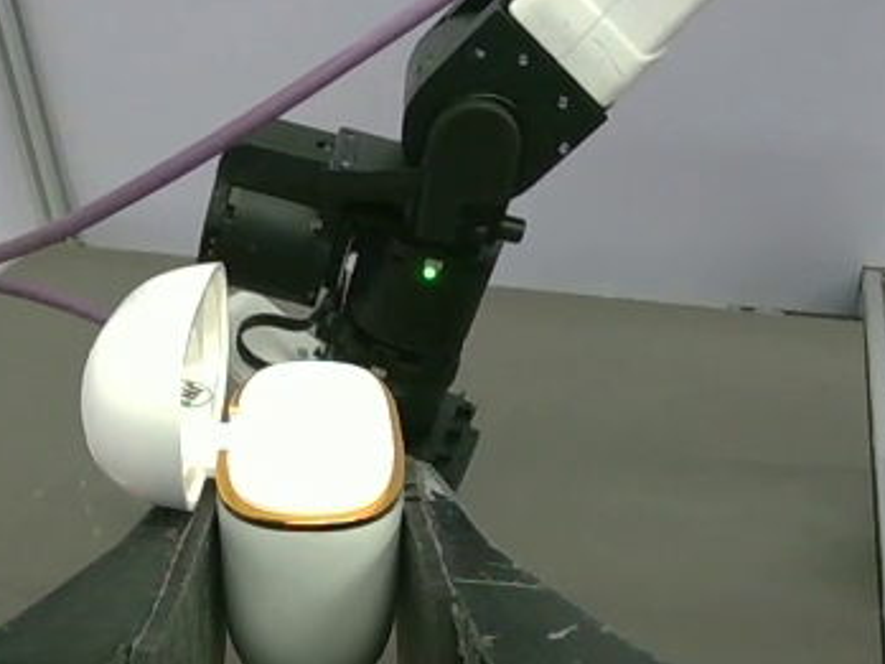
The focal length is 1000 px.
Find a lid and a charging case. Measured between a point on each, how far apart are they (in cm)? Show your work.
Lid: at (158, 359), depth ≈ 11.7 cm
Charging case: at (301, 454), depth ≈ 12.1 cm
Offset across the image ≈ 2.0 cm
Depth offset = 12.1 − 11.7 = 0.4 cm
Distance = √(offset across the image² + depth offset²) = √(2.0² + 0.4²) = 2.0 cm
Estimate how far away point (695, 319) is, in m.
0.714
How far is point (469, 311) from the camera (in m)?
0.416
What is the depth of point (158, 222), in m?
0.964
